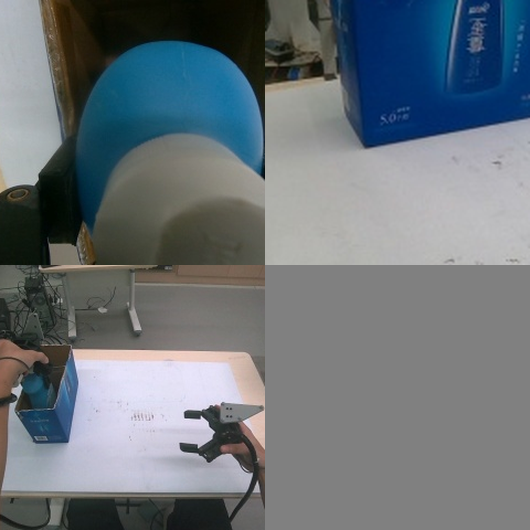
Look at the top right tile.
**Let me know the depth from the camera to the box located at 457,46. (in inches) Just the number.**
16

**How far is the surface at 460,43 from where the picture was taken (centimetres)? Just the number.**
41

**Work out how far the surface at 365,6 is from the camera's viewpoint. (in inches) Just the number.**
15

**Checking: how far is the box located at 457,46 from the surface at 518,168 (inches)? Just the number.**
5

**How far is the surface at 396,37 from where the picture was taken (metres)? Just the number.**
0.39

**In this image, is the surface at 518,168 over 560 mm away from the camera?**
no

